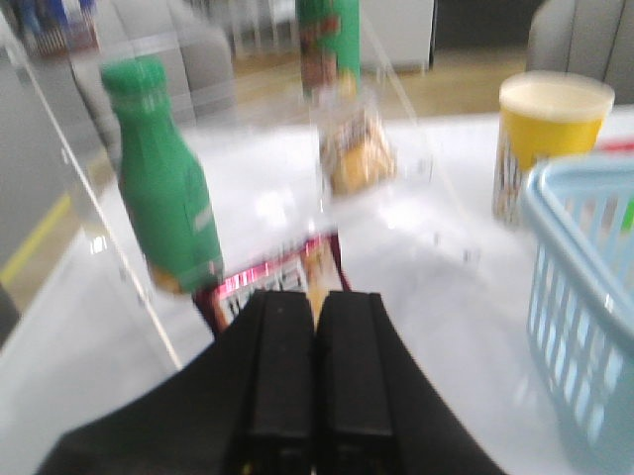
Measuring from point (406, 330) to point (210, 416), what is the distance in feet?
1.53

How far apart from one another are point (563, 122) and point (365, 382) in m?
0.52

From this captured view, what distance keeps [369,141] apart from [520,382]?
0.907 ft

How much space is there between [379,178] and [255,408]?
1.514 feet

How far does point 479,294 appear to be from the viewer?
55.1 cm

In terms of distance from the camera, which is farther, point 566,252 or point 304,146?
point 304,146

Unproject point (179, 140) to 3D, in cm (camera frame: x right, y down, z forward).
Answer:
(-10.5, -5.7, 37.0)

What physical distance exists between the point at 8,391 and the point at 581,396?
0.52 m

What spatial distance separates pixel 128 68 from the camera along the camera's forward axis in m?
0.33

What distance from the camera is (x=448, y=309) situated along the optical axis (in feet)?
1.75

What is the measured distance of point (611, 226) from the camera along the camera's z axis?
1.440ft

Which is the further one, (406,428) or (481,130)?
(481,130)

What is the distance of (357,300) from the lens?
108mm

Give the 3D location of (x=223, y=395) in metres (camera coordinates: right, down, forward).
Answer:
(-0.015, 0.028, 0.075)

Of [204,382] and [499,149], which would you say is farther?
[499,149]

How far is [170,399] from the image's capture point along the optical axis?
74mm

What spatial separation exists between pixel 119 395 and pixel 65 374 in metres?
0.07

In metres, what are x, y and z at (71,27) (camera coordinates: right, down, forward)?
(-0.207, -0.159, 0.413)

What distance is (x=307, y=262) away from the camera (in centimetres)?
43.3

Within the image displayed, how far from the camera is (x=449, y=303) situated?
0.54m

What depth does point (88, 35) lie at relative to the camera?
0.42m

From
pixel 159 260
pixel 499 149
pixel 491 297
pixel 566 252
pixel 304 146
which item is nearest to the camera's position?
pixel 566 252

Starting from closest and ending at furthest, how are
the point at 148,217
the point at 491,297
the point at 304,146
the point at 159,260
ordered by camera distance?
the point at 148,217 → the point at 159,260 → the point at 491,297 → the point at 304,146
